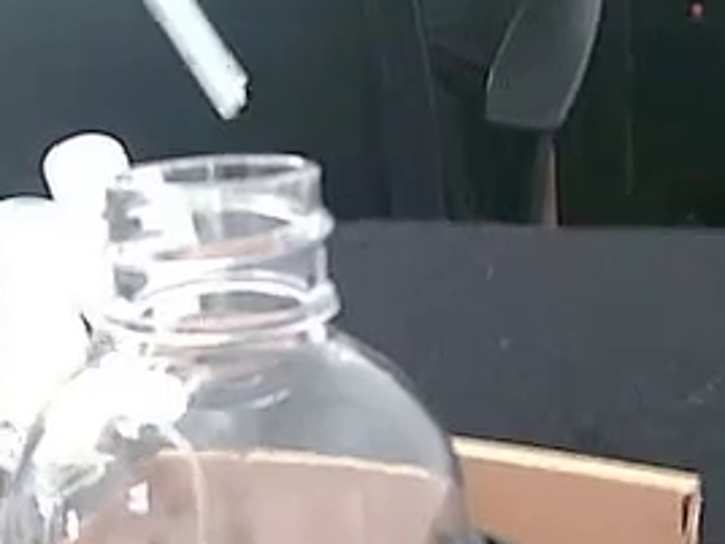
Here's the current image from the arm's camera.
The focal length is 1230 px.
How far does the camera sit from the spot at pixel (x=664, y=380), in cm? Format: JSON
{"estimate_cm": 38.1}
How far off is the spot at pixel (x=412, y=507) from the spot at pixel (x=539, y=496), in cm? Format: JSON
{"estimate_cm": 20.3}
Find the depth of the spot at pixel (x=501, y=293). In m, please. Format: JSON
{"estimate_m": 0.431}
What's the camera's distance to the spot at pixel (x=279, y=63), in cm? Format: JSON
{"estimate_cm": 81.4}
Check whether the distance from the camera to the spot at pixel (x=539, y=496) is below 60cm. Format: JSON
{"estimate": true}
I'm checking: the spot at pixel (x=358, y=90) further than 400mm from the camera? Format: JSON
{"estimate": true}
